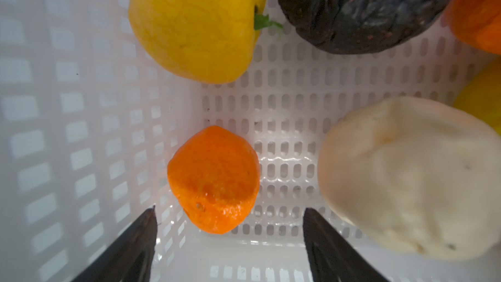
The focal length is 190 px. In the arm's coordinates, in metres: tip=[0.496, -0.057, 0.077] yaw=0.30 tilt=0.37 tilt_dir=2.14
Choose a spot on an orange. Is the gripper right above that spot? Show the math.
Orange: pixel (213, 177)
Where the gripper would land: (232, 212)
Gap right in the picture ≈ -0.010 m
Gap up in the picture ≈ 0.020 m
Picture right, in the arm's axes = (cos(yaw), sin(yaw)) = (cos(0.30), sin(0.30)) = (0.955, 0.296)
Picture up, in the arm's axes = (-sin(yaw), cos(yaw)) = (-0.296, 0.955)
Move = gap right × picture right + gap up × picture up = -0.010 × (0.955, 0.296) + 0.020 × (-0.296, 0.955) = (-0.015, 0.016) m
Goal = tip + move = (0.496, -0.057) + (-0.015, 0.016) = (0.481, -0.041) m
Length of the move = √((-0.015)² + 0.016²) = 0.022 m
Lined up (within 0.02 m)? 0.022 ≥ 0.02, so no
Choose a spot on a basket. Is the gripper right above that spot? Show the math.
Basket: pixel (284, 111)
Where the gripper would land: (232, 212)
Gap right in the picture ≈ 0.035 m
Gap up in the picture ≈ 0.048 m
Picture right, in the arm's axes = (cos(yaw), sin(yaw)) = (cos(0.30), sin(0.30)) = (0.955, 0.296)
Picture up, in the arm's axes = (-sin(yaw), cos(yaw)) = (-0.296, 0.955)
Move = gap right × picture right + gap up × picture up = 0.035 × (0.955, 0.296) + 0.048 × (-0.296, 0.955) = (0.019, 0.056) m
Goal = tip + move = (0.496, -0.057) + (0.019, 0.056) = (0.515, -0.001) m
Length of the move = √(0.019² + 0.056²) = 0.059 m
Lined up (within 0.02 m)? 0.059 ≥ 0.02, so no
